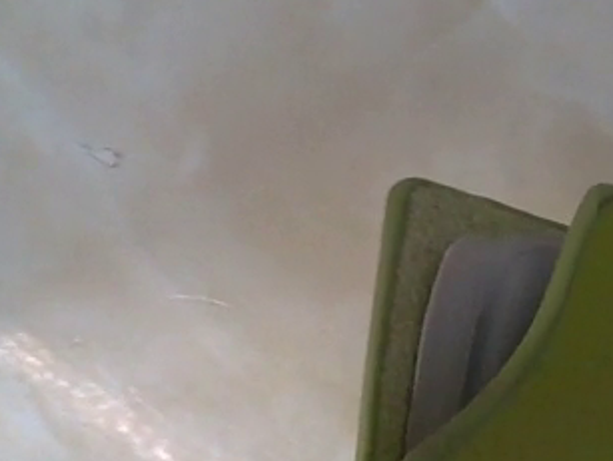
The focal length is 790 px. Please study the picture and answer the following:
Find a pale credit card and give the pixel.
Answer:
[476, 314]

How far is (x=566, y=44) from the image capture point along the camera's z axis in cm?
14.2

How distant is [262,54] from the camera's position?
15.3cm

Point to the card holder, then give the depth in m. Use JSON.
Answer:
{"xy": [606, 434], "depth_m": 0.096}

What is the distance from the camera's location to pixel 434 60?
0.147 metres

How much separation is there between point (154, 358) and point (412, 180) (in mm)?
61

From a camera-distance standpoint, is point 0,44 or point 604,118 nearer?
point 604,118

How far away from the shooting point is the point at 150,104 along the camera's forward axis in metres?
0.156

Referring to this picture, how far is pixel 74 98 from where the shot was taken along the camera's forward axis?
0.159m

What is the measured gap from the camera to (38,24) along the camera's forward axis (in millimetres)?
160

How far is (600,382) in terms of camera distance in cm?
9.5

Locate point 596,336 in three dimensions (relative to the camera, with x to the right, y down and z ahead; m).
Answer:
(0.036, 0.013, 0.093)

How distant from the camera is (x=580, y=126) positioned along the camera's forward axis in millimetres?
142

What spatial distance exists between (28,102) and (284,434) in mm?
80

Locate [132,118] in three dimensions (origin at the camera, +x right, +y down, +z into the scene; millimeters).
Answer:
(-32, -21, 157)
